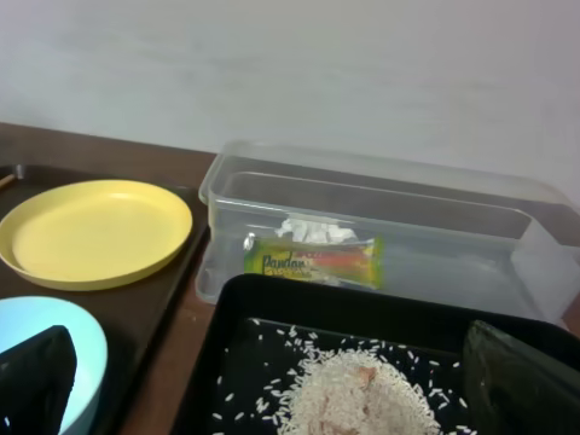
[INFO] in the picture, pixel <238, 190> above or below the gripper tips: above
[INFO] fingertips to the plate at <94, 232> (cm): 35.2
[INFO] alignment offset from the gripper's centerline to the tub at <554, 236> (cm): right 26.1 and down 9.0
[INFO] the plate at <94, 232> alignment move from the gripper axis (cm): left 17.2 and down 11.2
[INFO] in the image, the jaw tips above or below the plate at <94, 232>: below
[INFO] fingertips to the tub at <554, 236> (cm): 36.5
